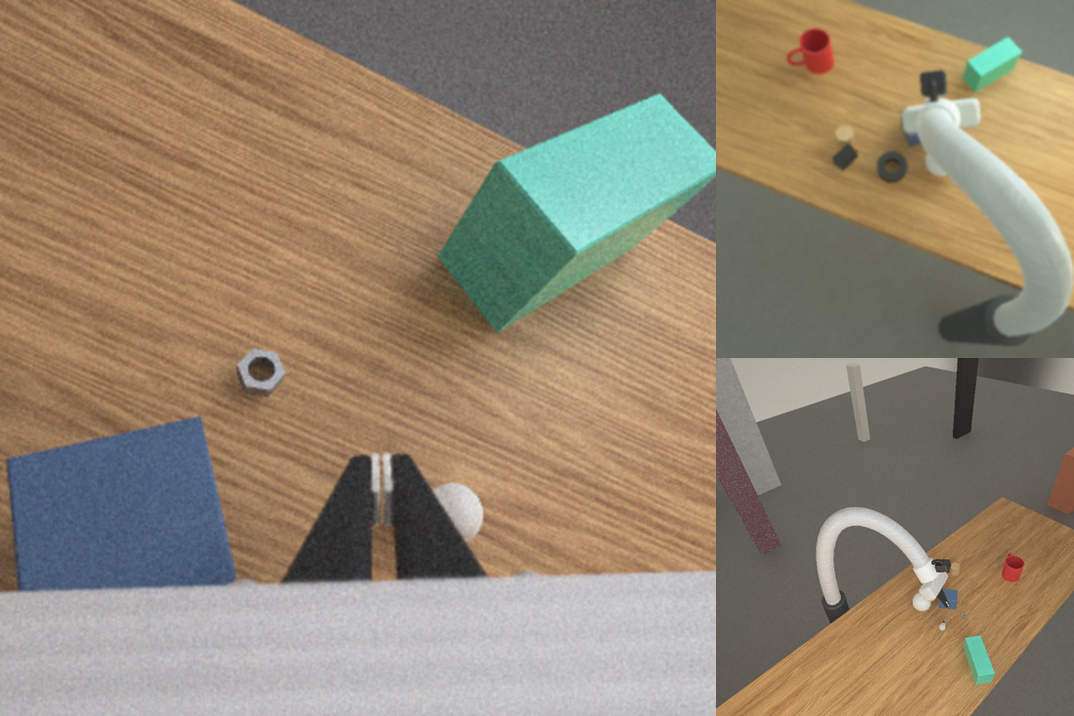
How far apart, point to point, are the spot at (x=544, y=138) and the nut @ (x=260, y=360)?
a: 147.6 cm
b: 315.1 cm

a

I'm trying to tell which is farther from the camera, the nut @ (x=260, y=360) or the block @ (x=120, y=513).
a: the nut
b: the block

a

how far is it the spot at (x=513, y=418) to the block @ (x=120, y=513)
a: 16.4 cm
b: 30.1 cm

a

